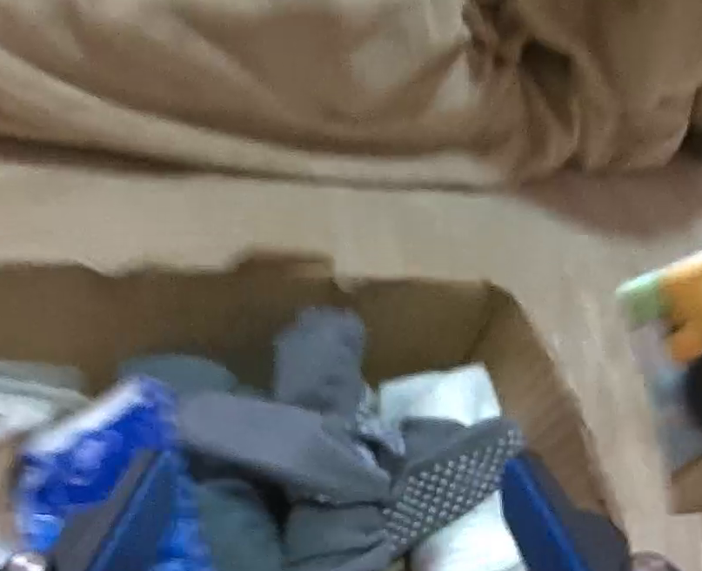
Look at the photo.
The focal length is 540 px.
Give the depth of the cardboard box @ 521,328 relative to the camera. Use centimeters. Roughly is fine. It's about 20 cm away.
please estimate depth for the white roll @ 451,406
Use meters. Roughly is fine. 0.19 m or so.
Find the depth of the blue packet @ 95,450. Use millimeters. The camera is 134 mm from the blue packet @ 95,450.
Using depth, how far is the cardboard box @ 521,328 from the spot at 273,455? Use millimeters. approx 110 mm
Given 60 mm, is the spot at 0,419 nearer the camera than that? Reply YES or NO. NO
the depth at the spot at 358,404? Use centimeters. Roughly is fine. About 17 cm from the camera.
